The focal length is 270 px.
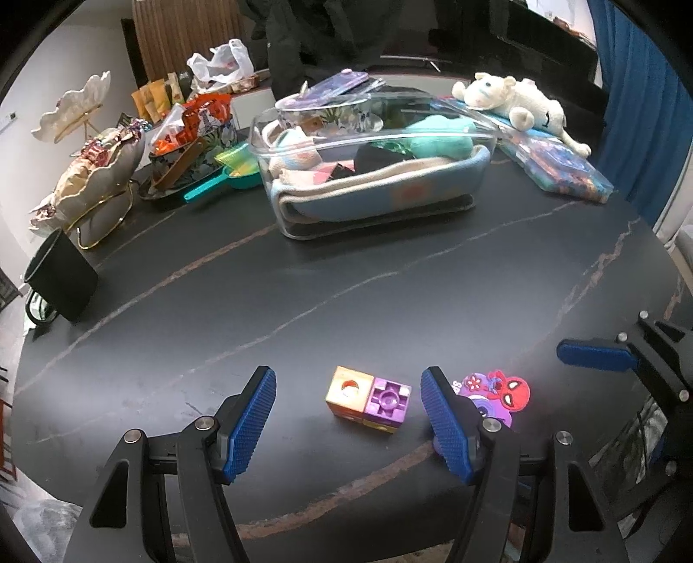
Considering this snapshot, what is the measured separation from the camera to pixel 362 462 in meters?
0.138

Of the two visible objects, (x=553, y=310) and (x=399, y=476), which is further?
(x=553, y=310)

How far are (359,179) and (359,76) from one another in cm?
28.4

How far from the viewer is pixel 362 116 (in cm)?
32.0

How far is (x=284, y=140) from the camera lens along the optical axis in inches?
9.70

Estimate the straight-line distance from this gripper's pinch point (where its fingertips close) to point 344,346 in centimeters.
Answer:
5.1

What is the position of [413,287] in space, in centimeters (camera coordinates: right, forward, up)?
(5.2, 20.5, 1.0)

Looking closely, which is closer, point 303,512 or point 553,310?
point 303,512

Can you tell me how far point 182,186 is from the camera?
30.6 centimetres

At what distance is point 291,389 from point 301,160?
218 mm

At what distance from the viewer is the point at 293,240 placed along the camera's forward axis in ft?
0.796

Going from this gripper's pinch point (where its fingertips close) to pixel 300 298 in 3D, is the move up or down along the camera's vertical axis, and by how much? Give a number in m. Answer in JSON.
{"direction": "up", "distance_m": 0.037}

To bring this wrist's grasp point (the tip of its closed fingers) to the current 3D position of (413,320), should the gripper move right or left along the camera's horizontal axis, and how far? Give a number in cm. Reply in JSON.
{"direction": "right", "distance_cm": 4.9}

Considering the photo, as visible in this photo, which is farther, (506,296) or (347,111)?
(347,111)

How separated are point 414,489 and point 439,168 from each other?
0.245m

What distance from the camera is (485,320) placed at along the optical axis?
0.606 ft

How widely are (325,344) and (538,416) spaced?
0.538 feet

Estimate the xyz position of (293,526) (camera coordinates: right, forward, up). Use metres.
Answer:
(-0.032, 0.115, -0.136)

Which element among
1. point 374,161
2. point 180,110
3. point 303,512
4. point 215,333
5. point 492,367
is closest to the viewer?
point 303,512

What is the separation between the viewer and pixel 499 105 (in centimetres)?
36.3

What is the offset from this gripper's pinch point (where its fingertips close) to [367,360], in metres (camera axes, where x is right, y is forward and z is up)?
(0.014, 0.044, -0.005)

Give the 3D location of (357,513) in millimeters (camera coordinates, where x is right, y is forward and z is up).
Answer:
(6, 120, -124)

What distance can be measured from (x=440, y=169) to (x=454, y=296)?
0.371 ft

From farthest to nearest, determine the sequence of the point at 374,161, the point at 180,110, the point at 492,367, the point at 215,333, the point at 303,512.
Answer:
1. the point at 180,110
2. the point at 374,161
3. the point at 215,333
4. the point at 492,367
5. the point at 303,512

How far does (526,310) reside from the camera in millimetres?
186

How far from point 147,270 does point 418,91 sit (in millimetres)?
504

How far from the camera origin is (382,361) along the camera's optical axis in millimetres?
174
